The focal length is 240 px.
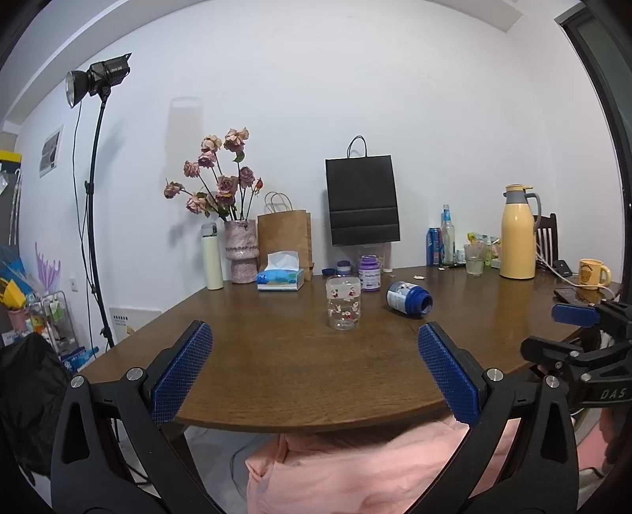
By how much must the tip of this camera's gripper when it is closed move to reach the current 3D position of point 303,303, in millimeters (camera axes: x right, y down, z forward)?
(-27, 95, 481)

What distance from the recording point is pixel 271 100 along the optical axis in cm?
91.6

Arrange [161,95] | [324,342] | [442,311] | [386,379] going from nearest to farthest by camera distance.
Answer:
[386,379] < [324,342] < [442,311] < [161,95]

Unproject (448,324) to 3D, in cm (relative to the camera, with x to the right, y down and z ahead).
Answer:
(25.4, 13.7, 39.4)

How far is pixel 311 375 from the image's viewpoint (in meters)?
0.30

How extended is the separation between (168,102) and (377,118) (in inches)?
40.63

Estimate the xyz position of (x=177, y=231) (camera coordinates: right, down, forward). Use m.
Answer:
(-0.607, -0.094, 0.963)

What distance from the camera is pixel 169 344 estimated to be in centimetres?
37.0

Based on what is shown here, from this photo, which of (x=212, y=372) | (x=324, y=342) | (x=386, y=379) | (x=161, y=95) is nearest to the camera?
(x=386, y=379)

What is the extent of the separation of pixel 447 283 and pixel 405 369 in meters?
0.50

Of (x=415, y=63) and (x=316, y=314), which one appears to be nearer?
(x=316, y=314)

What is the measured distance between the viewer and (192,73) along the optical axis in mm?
881

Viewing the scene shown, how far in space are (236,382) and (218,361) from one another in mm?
70

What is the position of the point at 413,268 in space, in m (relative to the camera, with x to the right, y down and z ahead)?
(0.418, 0.069, 0.960)

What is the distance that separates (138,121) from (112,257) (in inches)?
29.03

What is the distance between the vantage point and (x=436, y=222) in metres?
0.99

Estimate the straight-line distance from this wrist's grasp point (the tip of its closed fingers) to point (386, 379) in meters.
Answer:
0.21

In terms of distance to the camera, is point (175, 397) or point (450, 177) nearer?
point (175, 397)

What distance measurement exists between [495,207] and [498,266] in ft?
1.40

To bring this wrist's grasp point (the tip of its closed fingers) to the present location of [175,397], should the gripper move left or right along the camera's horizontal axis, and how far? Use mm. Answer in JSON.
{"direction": "left", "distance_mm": 50}

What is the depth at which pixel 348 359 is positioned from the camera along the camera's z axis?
329 millimetres

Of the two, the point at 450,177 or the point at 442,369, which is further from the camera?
the point at 450,177

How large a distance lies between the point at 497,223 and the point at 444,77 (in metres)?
0.83

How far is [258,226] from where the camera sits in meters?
0.94

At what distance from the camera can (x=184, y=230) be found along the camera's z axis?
96.4 cm

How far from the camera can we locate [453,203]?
984 millimetres

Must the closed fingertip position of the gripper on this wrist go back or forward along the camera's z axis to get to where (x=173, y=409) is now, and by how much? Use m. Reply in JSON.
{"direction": "back", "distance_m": 0.067}
